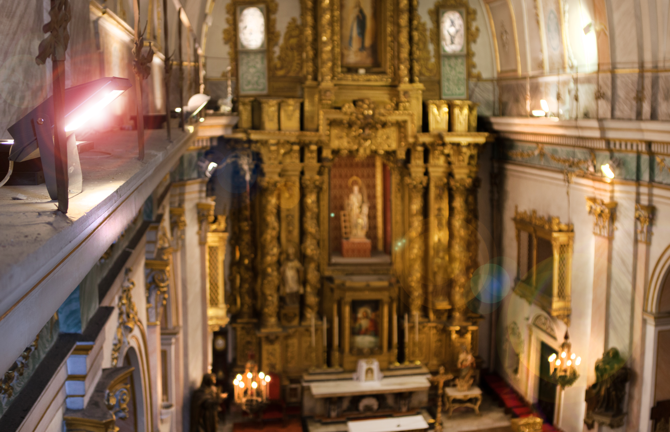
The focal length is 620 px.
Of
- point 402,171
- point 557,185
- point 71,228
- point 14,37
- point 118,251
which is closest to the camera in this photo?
point 71,228

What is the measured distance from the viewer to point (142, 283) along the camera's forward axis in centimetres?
596

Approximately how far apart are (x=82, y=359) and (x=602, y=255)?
921 centimetres

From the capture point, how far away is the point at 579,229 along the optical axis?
11141 mm

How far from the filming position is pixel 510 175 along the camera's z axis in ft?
45.4

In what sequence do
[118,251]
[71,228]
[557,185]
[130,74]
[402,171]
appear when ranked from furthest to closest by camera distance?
[402,171], [557,185], [130,74], [118,251], [71,228]

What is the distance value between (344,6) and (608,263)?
761cm

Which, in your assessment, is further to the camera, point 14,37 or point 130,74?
point 130,74

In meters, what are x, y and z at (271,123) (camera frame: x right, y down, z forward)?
(-1.32, -1.94, 12.96)

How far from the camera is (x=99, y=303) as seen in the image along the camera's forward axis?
152 inches

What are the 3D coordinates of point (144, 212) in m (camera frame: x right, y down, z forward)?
(-1.99, -0.03, 6.48)

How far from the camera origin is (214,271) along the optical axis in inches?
477

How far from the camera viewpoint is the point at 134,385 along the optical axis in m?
5.20

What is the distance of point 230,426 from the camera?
1230 cm

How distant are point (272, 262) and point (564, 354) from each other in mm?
5945

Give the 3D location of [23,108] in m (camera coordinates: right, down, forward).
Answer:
(-1.70, -0.59, 3.38)

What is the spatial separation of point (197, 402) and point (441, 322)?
6204mm

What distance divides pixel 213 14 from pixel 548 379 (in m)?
10.1

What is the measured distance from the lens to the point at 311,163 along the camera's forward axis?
1335 cm

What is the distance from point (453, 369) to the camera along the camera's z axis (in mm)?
13922

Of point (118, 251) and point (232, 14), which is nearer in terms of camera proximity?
point (118, 251)

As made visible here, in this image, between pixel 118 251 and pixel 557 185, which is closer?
pixel 118 251

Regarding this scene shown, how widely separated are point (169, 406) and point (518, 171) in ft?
28.7
